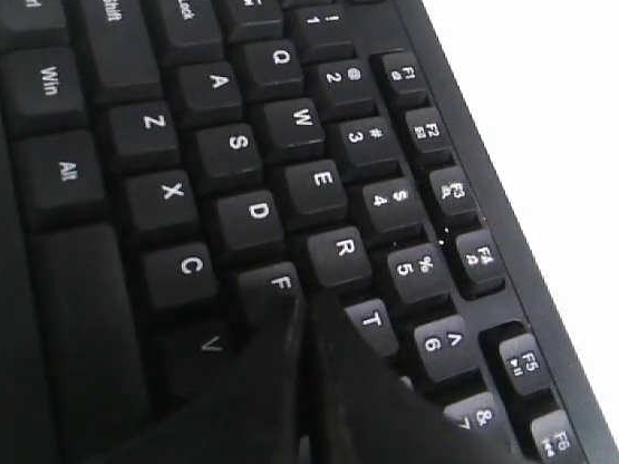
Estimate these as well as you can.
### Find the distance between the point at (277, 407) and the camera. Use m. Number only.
0.072

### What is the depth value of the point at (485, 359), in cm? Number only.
14.3

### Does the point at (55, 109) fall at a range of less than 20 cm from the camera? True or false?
True.

